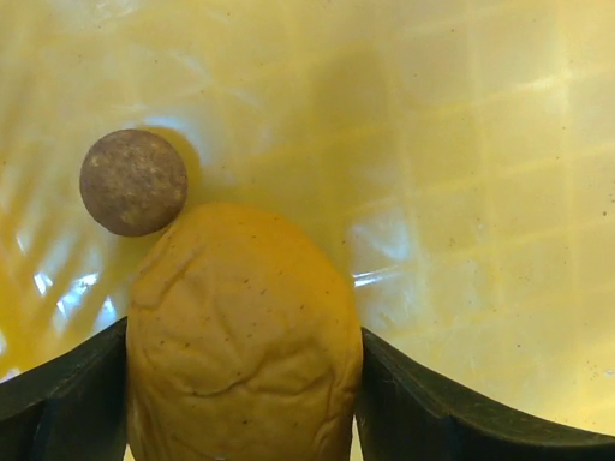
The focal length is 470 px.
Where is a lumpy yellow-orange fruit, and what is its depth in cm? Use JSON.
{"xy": [238, 379], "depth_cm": 10.2}
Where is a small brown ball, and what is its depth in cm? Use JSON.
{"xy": [132, 180], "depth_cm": 11.9}
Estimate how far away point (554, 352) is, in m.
0.155
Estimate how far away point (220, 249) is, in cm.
10.8
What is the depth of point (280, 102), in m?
0.132
